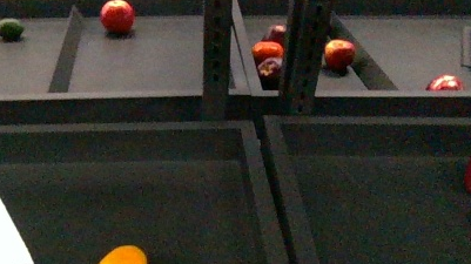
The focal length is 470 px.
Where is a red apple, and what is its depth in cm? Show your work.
Pixel: (116, 13)
Opposite edges: (100, 16), (134, 16)
Size in the image = 134 - 100 = 34 px
Actual size ≈ 10.0 cm
Depth = focal length · actual size / size in the image = 470 · 10.0 / 34 = 138.2 cm
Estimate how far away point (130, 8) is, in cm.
138.2
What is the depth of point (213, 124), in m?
0.85
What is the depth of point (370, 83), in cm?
109.2
